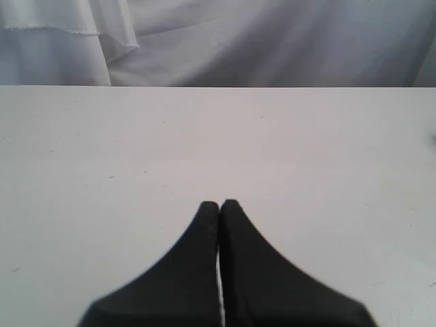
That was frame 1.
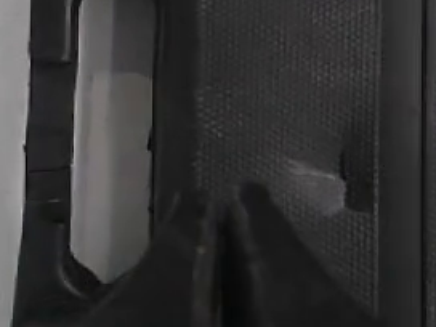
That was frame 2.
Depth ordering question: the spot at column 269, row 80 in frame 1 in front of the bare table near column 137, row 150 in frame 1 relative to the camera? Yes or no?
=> no
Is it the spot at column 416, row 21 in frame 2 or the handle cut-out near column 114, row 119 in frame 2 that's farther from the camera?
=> Of the spot at column 416, row 21 in frame 2 and the handle cut-out near column 114, row 119 in frame 2, the one with the larger depth is the handle cut-out near column 114, row 119 in frame 2.
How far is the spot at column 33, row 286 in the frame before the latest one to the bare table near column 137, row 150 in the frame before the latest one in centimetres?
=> The spot at column 33, row 286 in the frame before the latest one and the bare table near column 137, row 150 in the frame before the latest one are 22.0 centimeters apart.
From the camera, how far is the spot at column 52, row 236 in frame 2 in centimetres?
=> Relative to the camera, the spot at column 52, row 236 in frame 2 sits at a depth of 23.7 centimeters.
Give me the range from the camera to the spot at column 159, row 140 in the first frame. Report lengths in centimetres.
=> Seen from the camera, the spot at column 159, row 140 in the first frame lies at a depth of 50.0 centimeters.
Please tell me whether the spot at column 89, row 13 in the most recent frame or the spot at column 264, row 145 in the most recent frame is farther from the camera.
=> Measured from the camera, the farther of the spot at column 89, row 13 in the most recent frame and the spot at column 264, row 145 in the most recent frame is the spot at column 89, row 13 in the most recent frame.
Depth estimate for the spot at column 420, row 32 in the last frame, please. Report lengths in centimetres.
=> The camera sees the spot at column 420, row 32 in the last frame at a depth of 22.6 centimeters.
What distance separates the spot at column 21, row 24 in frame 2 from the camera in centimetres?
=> The camera is separated from the spot at column 21, row 24 in frame 2 by 27.0 centimeters.
